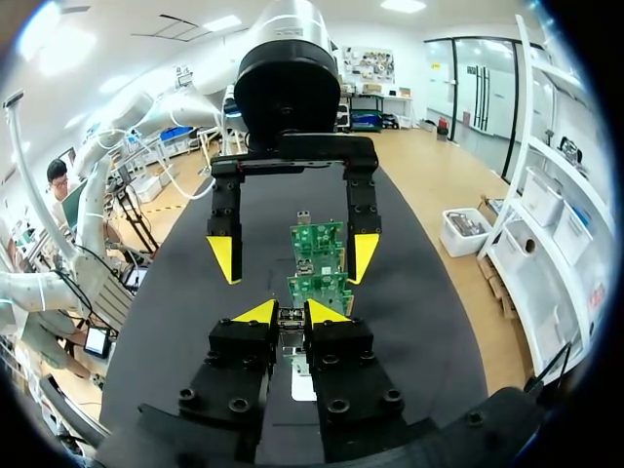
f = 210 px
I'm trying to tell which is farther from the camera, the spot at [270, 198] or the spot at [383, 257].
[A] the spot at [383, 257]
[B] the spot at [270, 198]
[B]
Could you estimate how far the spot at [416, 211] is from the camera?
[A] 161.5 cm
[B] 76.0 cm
[A]
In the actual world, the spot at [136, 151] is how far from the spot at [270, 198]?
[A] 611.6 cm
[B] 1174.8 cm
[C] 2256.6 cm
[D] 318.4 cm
[D]
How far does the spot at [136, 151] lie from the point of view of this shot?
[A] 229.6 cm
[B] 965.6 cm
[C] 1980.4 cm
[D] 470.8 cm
[A]
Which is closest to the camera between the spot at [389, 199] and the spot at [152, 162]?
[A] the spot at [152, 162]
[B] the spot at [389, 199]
[B]
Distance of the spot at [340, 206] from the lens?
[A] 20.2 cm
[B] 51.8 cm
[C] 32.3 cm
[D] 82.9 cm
[B]
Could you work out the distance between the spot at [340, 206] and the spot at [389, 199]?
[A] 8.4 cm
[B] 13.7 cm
[B]
